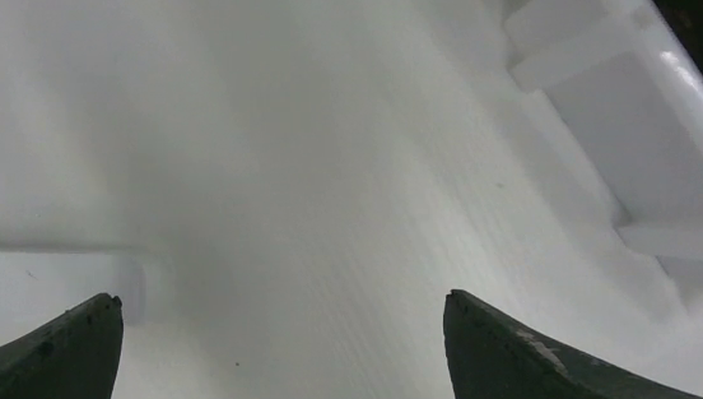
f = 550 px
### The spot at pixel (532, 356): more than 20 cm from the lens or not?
No.

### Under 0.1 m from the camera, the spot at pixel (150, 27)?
No.

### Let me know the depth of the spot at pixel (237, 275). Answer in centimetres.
23.8 cm.

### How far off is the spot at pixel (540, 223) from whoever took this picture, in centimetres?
26.4 cm.

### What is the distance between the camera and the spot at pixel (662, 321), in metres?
0.274 m.

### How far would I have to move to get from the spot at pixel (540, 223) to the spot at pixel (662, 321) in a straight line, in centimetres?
7.7 cm.

